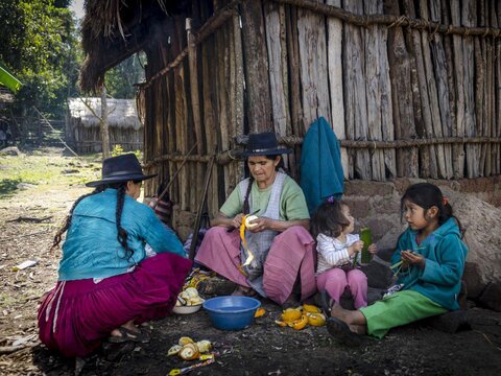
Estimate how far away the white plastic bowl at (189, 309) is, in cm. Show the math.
Edges: (172, 310), (201, 307)
Real span ≈ 23.2 cm
Span in the image = sqrt((201 - 172)^2 + (310 - 307)^2) = 29 px
Focal length ≈ 440 px
Distance = focal length * real span / span in the image = 440 * 23.2 / 29 = 352.0 cm
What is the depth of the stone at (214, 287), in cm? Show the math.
Edges: (197, 288), (235, 284)
Real span ≈ 34.0 cm
Span in the image = sqrt((235 - 197)^2 + (288 - 284)^2) = 38 px
Distance = focal length * real span / span in the image = 440 * 34.0 / 38 = 393.7 cm
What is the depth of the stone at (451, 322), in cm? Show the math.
Edges: (427, 325), (467, 316)
Real span ≈ 28.0 cm
Span in the image = sqrt((467 - 427)^2 + (325 - 316)^2) = 41 px
Distance = focal length * real span / span in the image = 440 * 28.0 / 41 = 300.5 cm
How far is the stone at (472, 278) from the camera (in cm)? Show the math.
Edges: (466, 261), (478, 297)
Real span ≈ 31.0 cm
Span in the image = sqrt((478 - 466)^2 + (297 - 261)^2) = 38 px
Distance = focal length * real span / span in the image = 440 * 31.0 / 38 = 358.9 cm
